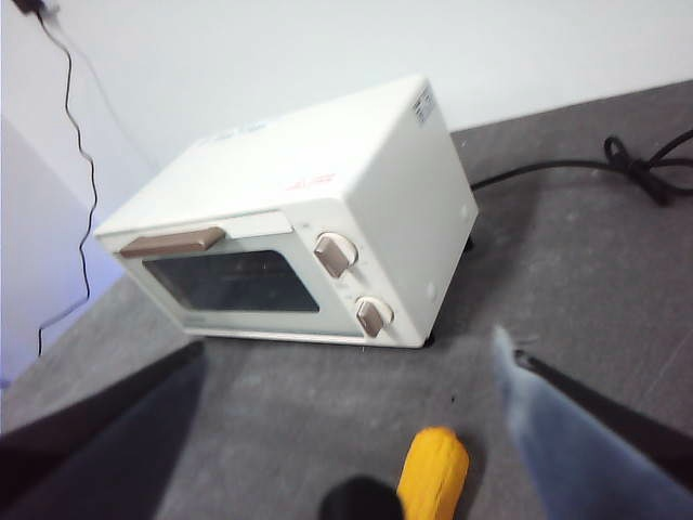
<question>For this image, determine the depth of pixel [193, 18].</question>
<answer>Approx. 873 millimetres</answer>
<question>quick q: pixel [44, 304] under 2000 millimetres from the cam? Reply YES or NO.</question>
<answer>YES</answer>
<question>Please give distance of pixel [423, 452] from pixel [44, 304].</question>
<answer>Approx. 1021 millimetres</answer>
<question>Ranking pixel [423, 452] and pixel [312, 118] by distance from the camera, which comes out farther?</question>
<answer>Pixel [312, 118]</answer>
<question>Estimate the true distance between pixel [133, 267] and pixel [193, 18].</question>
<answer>Approx. 532 millimetres</answer>
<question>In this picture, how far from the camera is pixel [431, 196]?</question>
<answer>Approx. 465 millimetres</answer>
